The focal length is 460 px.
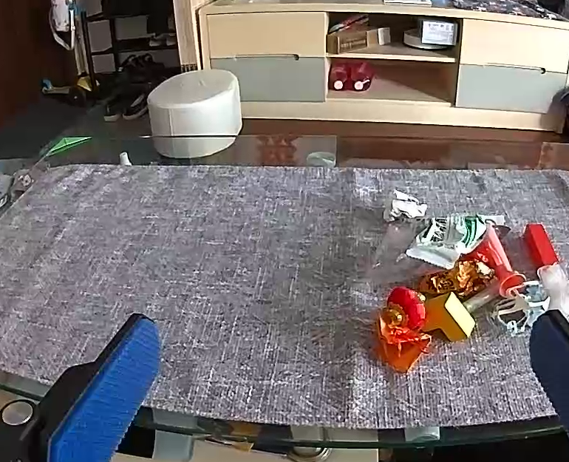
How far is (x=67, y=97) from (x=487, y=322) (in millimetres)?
2362

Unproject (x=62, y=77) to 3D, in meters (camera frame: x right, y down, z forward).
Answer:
(-1.261, -0.808, 2.213)

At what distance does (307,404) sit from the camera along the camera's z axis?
0.34 m

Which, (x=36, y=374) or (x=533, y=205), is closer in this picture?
(x=36, y=374)

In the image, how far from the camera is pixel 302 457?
17.84 inches

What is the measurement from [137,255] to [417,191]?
35.7 centimetres

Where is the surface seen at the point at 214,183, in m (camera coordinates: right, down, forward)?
(-0.097, -0.064, 0.619)

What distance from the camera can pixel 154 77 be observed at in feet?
6.66

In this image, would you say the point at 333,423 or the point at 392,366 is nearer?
the point at 333,423

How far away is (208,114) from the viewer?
137.8 centimetres

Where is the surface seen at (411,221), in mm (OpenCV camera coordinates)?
(148, -10, 518)

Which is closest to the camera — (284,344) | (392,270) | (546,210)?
(284,344)

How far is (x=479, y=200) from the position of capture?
546mm

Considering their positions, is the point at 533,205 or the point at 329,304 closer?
the point at 329,304

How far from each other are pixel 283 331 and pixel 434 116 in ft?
4.89

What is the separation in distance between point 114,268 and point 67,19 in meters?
2.01

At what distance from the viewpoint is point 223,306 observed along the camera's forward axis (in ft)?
1.42

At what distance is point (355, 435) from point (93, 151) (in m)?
0.65

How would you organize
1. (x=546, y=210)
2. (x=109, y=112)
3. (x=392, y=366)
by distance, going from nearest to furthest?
(x=392, y=366) < (x=546, y=210) < (x=109, y=112)

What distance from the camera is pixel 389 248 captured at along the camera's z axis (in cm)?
48.1

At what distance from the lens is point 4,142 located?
5.972 feet

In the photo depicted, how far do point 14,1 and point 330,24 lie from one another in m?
1.73

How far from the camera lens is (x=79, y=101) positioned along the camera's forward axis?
2112 mm
